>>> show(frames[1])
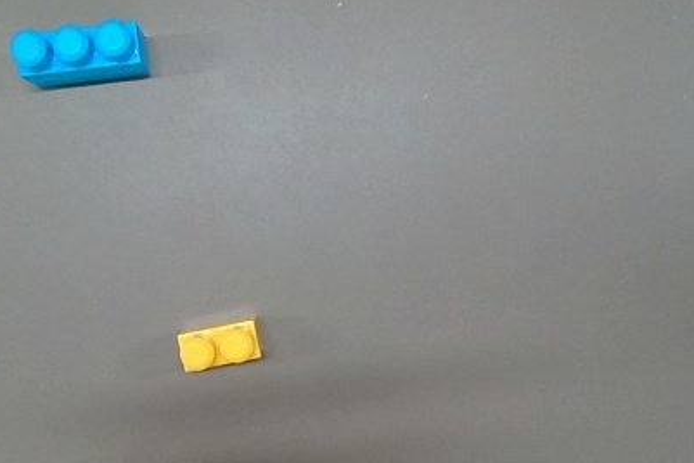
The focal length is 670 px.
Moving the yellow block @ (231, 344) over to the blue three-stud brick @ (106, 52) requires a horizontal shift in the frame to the left.
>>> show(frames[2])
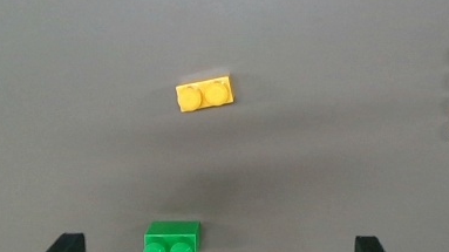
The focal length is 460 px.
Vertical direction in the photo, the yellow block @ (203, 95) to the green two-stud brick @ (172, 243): down.
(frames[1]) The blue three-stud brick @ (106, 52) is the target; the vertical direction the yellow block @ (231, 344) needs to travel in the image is up.
